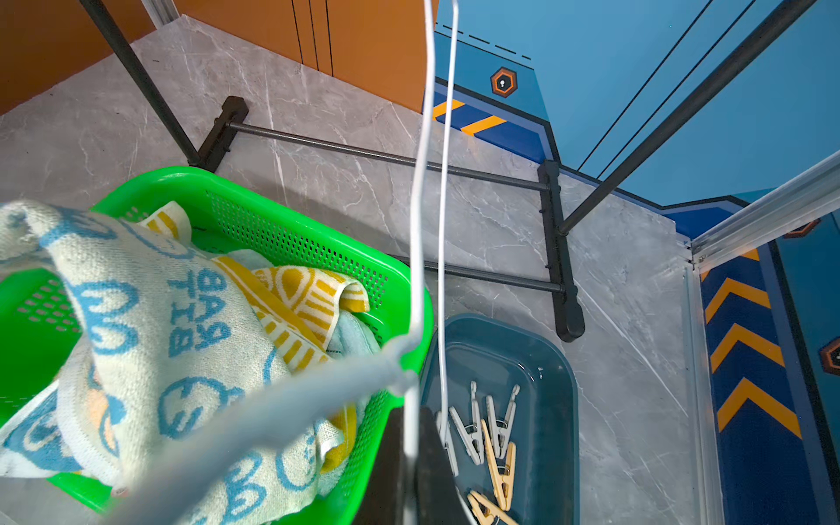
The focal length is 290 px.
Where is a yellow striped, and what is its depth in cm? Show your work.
Position in the image: (491, 121)
Edge pixels: (465, 132), (500, 118)
Span in the image = √((500 − 465)² + (132 − 118)²) = 38 px
Actual span ≈ 6.9 cm
Depth = focal length × actual span ÷ span in the image = 290 × 6.9 ÷ 38 = 52.7 cm
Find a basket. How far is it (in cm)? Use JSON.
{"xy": [234, 219], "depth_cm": 37.3}
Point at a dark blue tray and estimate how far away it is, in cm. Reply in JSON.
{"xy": [500, 356], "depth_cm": 38.3}
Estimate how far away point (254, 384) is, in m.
0.226
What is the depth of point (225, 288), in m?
0.239
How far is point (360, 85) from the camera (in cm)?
60.9
